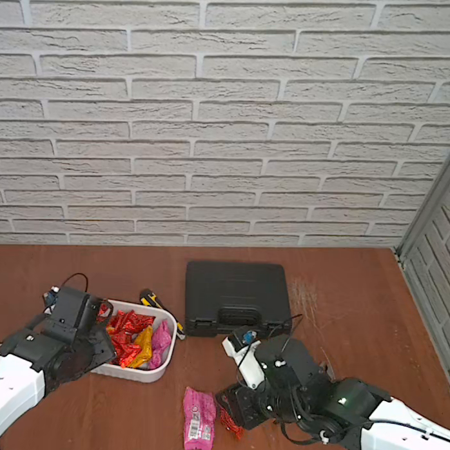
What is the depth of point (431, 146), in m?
1.043
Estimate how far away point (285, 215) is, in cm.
120.2
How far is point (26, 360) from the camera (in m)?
0.564
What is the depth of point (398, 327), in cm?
108.3
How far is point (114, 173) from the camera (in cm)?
108.9
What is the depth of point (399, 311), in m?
1.111
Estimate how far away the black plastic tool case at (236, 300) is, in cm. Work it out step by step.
Real size ≈ 23.7 cm
Edge pixels: (184, 300), (288, 300)
Size in pixels = 288 − 184 = 104 px
Focal length ≈ 470 px
Distance from the camera = focal length × real size / size in pixels = 470 × 23.7 / 104 = 107.1 cm
